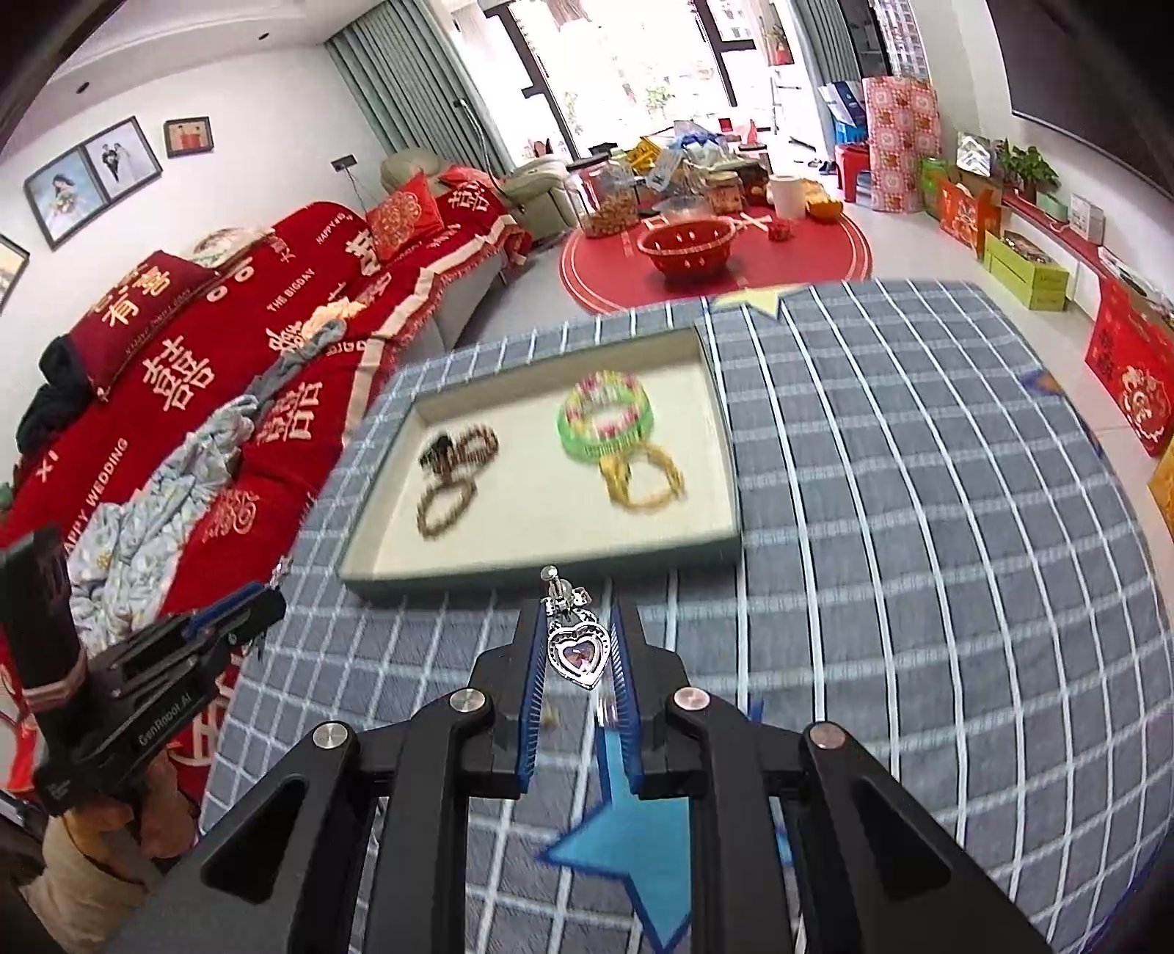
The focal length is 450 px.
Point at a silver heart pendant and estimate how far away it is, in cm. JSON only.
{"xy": [580, 647], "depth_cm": 12.7}
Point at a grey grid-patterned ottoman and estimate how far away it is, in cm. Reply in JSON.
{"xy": [943, 584], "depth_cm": 18.4}
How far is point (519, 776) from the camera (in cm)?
6.2
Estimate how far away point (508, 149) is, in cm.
252.5
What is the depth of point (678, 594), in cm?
24.7
